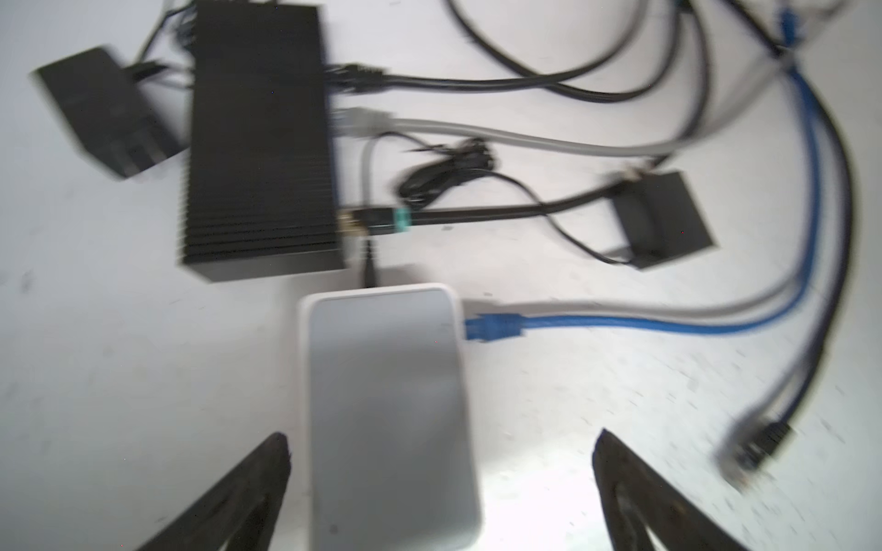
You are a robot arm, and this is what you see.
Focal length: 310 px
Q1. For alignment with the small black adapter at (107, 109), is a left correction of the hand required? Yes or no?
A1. yes

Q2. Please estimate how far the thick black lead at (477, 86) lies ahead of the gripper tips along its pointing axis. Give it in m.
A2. 0.173

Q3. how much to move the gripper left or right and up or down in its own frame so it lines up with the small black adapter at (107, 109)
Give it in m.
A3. 0.157 left, then 0.085 up

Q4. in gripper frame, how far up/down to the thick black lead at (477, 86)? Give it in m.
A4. 0.097 up

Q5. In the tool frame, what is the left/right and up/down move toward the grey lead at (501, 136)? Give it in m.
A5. 0.044 right, then 0.069 up

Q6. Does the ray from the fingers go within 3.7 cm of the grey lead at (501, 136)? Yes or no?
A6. no

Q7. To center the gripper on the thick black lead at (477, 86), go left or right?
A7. right

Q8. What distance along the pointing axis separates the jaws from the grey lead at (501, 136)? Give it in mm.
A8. 156

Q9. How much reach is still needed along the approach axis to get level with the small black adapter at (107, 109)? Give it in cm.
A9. 10.5

